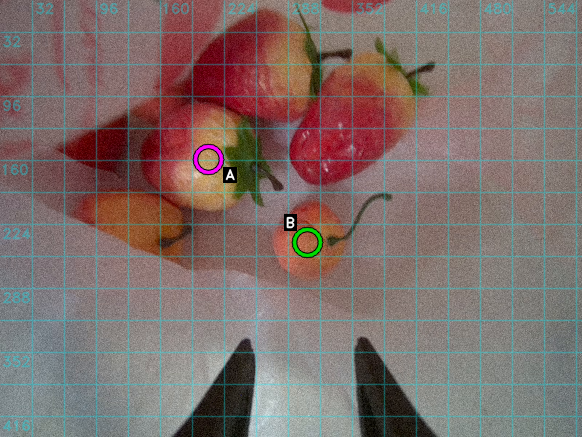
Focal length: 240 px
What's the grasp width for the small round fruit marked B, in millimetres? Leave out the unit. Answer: 43
